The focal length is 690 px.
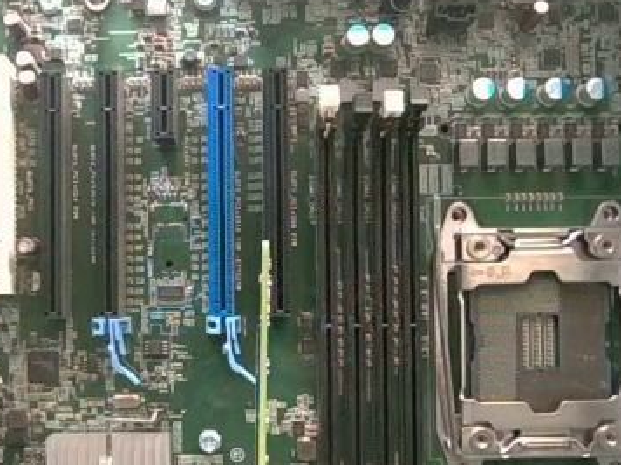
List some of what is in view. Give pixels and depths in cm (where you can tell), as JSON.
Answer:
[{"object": "ram", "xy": [264, 390]}, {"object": "silver CPU socket", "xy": [534, 336], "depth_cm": 26.0}]

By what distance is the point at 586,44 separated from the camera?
0.277 metres

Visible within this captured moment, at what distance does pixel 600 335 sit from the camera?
0.263 meters

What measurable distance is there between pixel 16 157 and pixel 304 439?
0.150 meters

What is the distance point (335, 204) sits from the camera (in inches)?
10.17

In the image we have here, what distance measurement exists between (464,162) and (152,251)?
120mm

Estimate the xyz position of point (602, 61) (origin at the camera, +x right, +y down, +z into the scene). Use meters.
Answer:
(0.108, -0.063, 0.277)

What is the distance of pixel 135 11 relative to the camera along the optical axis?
260 mm

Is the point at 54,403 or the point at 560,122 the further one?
the point at 560,122

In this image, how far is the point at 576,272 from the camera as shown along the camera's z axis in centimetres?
26.0

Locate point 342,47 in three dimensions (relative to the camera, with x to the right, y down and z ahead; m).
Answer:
(0.011, -0.069, 0.267)

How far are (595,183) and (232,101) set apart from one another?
5.44 inches

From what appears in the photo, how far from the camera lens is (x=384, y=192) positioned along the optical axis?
0.261m

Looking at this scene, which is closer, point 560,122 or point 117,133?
point 117,133

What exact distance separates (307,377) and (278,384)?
0.011 metres

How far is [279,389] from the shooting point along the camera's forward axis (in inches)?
9.88

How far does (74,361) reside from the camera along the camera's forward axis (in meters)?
0.244
